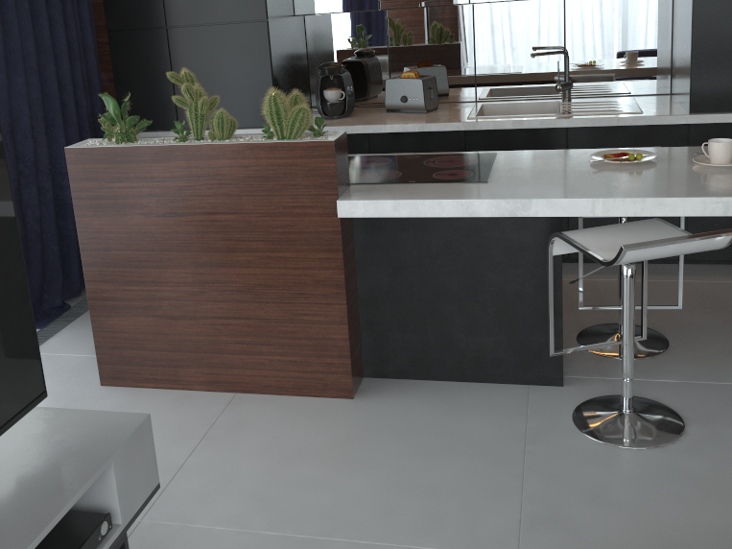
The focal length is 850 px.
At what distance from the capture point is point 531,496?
8.33ft

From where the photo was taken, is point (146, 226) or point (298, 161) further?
point (146, 226)

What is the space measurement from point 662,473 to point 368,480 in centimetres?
87

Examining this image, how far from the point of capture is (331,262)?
2993mm

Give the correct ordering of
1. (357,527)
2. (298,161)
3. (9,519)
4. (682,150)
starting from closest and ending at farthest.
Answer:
(9,519) < (357,527) < (298,161) < (682,150)

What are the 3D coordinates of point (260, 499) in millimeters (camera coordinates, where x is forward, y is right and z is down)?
(2596, -317, 669)

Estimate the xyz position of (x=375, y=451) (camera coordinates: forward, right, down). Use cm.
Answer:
(281, 3, 57)

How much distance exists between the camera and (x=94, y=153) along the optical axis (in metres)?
3.04

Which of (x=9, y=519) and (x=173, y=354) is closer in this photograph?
(x=9, y=519)

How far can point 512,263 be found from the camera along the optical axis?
3040mm

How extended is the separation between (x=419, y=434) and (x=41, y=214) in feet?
7.51

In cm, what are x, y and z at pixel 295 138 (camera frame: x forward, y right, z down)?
(291, -24, -47)

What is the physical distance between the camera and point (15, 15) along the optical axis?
375 centimetres

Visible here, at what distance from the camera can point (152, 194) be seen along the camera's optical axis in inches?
120

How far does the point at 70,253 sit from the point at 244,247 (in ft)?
5.40

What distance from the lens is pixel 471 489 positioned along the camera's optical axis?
259 cm

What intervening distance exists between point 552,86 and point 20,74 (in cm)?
282

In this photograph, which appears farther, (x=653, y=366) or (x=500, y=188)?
(x=653, y=366)

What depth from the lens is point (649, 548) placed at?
2.30 m

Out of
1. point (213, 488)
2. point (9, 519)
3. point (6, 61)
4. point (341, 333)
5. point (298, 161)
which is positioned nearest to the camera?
point (9, 519)

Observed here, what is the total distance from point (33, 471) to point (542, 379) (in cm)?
189

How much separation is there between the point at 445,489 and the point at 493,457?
0.75ft

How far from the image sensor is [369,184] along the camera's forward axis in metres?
3.07
